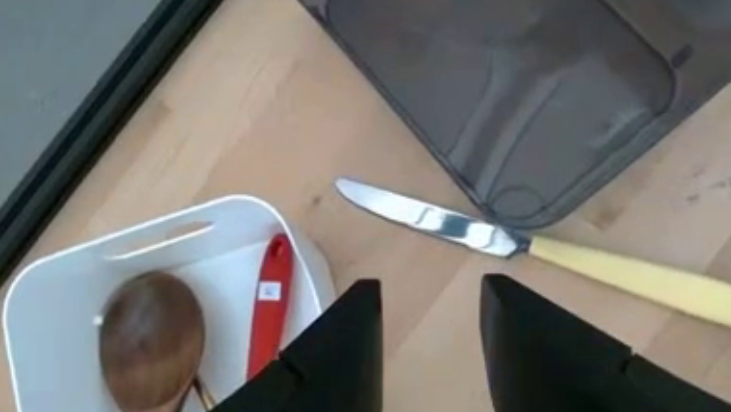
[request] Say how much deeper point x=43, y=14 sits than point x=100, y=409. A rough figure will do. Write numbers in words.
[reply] One hundred seven centimetres.
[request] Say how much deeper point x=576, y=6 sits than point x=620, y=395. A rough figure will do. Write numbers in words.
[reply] Twenty-six centimetres.
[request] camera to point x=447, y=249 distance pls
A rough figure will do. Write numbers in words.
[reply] Thirty-two centimetres.
